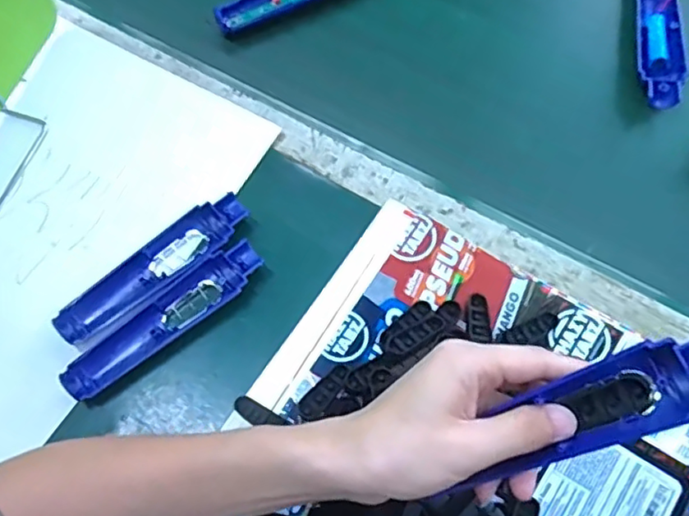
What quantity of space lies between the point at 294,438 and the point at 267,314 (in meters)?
0.173

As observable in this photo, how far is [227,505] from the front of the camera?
317 mm

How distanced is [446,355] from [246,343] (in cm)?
19.4

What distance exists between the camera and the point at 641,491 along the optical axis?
1.354ft

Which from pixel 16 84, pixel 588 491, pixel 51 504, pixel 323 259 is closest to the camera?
pixel 51 504

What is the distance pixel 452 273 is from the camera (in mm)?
474

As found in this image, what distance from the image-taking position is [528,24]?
0.727 metres

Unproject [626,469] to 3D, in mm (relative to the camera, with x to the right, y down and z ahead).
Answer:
(191, 146, 418)

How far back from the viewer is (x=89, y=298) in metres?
0.453

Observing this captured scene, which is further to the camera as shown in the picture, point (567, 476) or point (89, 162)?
point (89, 162)

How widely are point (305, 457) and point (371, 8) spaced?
1.669 feet

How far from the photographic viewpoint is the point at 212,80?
564mm

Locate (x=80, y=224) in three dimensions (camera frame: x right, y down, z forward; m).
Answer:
(-0.225, -0.028, 0.498)

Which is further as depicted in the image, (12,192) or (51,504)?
(12,192)

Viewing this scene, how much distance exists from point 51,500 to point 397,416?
0.648 feet

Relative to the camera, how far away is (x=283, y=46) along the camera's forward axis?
0.639 m

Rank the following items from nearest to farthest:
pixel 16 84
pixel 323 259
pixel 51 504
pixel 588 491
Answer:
pixel 51 504
pixel 588 491
pixel 323 259
pixel 16 84

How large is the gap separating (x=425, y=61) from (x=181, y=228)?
1.252ft

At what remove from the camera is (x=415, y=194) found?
51.8 cm

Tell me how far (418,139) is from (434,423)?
1.768 ft

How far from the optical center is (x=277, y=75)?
659 millimetres

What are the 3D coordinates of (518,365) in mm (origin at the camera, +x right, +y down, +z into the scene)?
(86, 55, 308)
